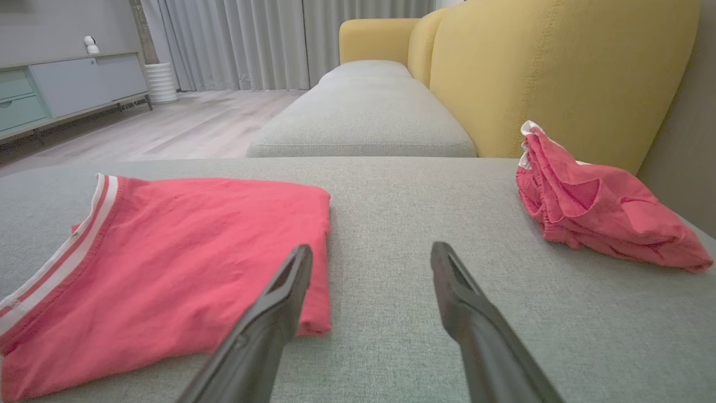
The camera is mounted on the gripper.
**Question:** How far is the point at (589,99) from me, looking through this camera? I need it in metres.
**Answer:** Roughly 0.536 m.

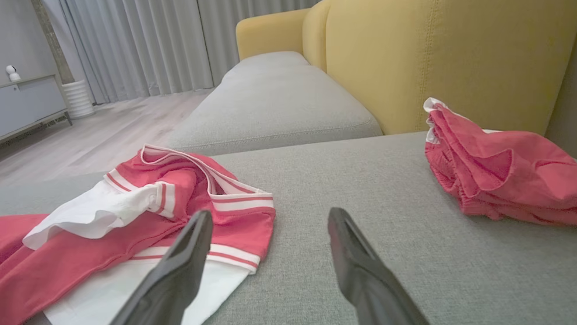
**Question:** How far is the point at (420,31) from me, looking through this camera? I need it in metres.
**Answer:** Roughly 0.583 m.

